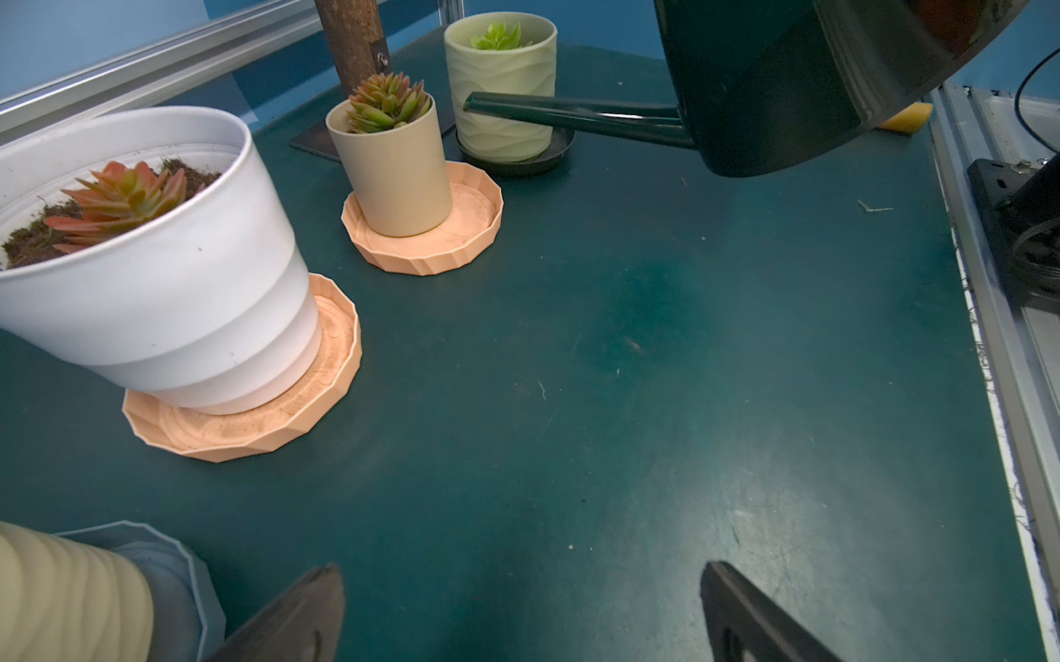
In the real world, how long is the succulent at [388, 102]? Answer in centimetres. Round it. 6 centimetres, roughly.
